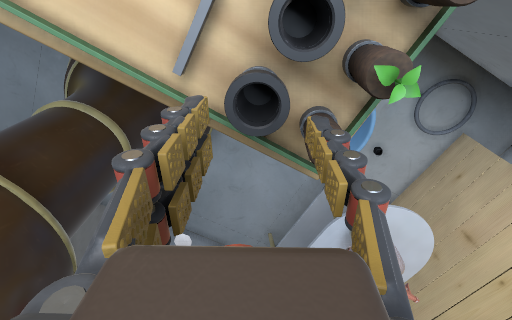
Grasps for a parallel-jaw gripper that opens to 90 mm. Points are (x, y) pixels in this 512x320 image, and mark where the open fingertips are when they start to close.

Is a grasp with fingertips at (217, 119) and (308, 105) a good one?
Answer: Yes

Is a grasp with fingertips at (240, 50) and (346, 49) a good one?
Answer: No

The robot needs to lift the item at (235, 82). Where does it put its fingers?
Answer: [[216, 90], [300, 98]]

